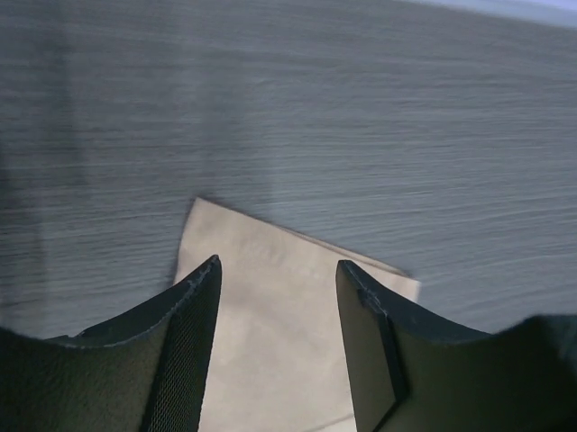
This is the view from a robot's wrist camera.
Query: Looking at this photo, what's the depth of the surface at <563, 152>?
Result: 12.6 inches.
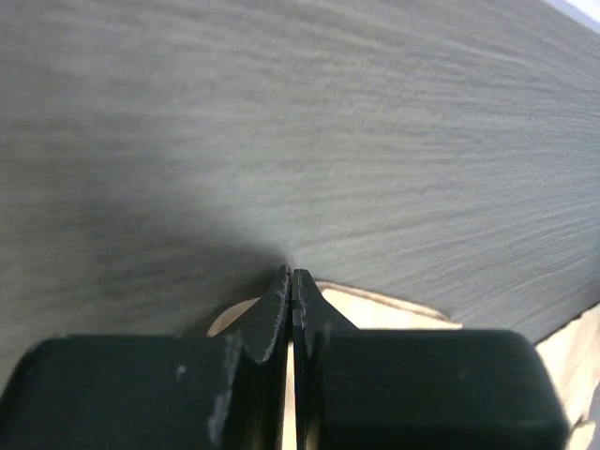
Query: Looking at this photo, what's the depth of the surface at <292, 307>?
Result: 4.1 inches.
